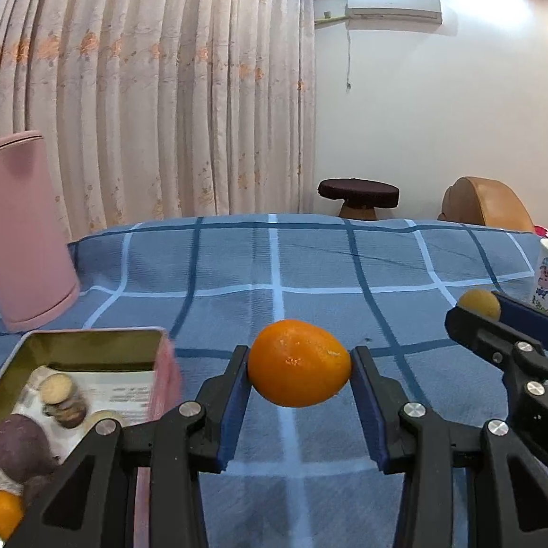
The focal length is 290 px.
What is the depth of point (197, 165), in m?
1.261
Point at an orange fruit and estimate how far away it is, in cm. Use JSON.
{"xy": [300, 366], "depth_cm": 9.8}
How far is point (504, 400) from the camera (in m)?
0.183
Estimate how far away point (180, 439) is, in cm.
6.3
